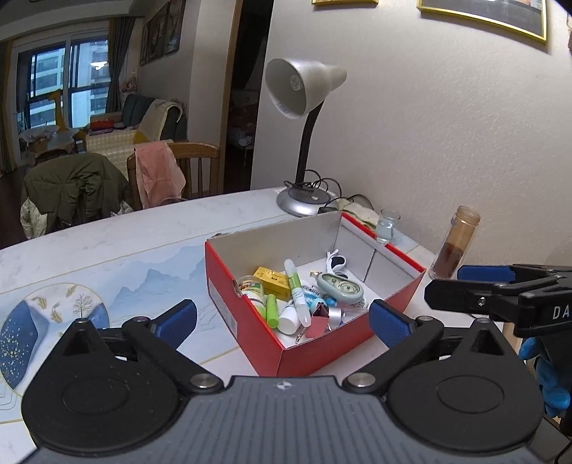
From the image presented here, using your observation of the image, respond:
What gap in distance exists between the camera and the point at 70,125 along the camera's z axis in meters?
3.20

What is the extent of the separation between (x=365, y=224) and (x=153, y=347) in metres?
0.71

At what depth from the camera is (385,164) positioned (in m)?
0.79

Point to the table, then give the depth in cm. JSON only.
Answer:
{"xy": [107, 243], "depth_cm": 51.0}

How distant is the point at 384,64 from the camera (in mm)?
665

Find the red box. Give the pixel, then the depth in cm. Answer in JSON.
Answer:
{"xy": [321, 343], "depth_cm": 27.8}

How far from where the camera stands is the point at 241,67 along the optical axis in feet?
13.73

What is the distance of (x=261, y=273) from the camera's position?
17.97 inches

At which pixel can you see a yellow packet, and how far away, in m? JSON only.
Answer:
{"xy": [273, 282], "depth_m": 0.443}

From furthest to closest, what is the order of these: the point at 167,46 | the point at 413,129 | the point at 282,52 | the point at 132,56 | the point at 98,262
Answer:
the point at 132,56 > the point at 167,46 > the point at 282,52 > the point at 413,129 > the point at 98,262

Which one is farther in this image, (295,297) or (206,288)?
(206,288)

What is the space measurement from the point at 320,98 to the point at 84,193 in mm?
1156

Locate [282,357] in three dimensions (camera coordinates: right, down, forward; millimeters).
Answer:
(-1, 121, 252)

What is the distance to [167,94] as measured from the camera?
2.25 m

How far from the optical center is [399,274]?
43.8 centimetres

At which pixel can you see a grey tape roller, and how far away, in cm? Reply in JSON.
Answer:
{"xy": [339, 287], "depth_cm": 42.8}

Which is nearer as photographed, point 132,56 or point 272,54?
point 272,54

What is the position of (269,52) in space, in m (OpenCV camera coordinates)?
(-0.064, -0.869, 1.035)

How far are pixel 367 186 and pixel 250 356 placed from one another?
2.323 ft

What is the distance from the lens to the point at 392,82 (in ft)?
2.20

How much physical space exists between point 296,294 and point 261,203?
420 millimetres
